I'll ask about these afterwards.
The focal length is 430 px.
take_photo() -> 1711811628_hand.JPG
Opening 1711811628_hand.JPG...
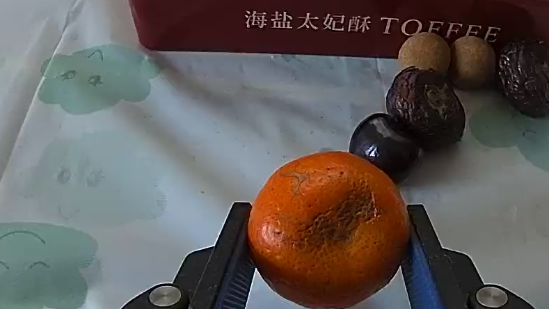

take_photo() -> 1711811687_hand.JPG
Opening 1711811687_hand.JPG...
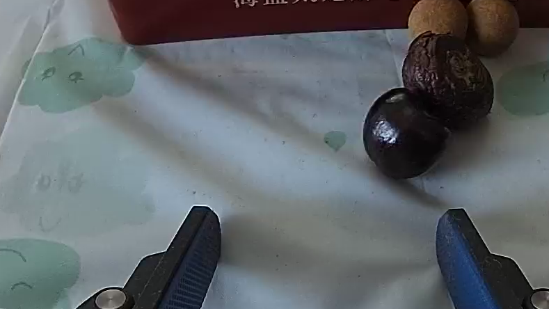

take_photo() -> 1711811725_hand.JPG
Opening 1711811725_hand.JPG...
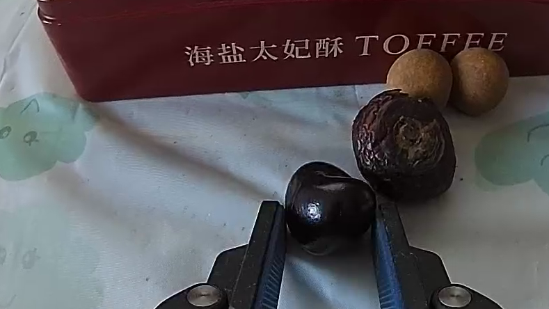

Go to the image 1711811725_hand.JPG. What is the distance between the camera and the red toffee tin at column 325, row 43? ~5.9 in
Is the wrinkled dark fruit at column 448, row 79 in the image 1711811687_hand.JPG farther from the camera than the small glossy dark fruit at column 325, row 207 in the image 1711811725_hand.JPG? Yep
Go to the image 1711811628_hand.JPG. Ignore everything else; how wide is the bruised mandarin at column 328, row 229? ~1.5 in
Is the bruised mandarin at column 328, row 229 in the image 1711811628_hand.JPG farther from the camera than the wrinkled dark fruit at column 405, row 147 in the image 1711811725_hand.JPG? Nope
